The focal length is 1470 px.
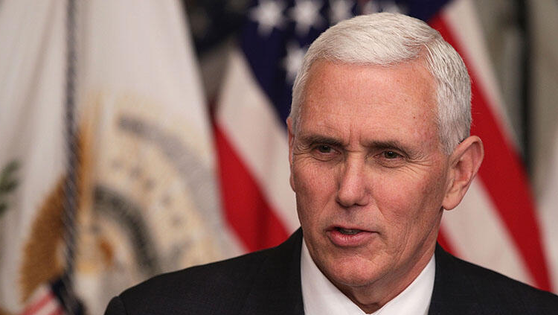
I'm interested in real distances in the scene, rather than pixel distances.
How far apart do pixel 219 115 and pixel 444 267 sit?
3.27m

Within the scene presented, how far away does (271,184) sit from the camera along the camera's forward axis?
670 centimetres

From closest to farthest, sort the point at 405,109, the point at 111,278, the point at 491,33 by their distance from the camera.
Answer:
the point at 405,109 → the point at 111,278 → the point at 491,33

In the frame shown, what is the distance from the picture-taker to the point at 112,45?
634 centimetres

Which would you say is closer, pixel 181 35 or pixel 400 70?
pixel 400 70

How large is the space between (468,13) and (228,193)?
1.38 metres

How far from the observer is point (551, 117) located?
7.29 m

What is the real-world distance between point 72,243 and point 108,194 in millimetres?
253

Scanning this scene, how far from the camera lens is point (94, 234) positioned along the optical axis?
6168mm

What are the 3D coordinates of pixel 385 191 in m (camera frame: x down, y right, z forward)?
(0.07, 0.22, 3.10)

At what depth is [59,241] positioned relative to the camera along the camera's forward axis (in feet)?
20.2

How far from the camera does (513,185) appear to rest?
6.62 m

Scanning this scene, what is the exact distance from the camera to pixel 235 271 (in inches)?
147

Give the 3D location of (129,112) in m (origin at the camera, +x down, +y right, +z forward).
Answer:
(-0.19, -0.64, 6.27)

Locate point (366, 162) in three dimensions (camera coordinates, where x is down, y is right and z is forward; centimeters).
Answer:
(1, 18, 309)

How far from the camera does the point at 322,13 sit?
6735mm

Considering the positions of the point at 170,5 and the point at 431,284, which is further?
the point at 170,5

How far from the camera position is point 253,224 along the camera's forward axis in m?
6.70

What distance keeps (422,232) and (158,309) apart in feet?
2.22

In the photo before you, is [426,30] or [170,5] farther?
[170,5]

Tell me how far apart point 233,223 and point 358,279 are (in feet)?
11.6

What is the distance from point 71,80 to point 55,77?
0.23 feet

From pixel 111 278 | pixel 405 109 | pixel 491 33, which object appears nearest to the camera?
pixel 405 109
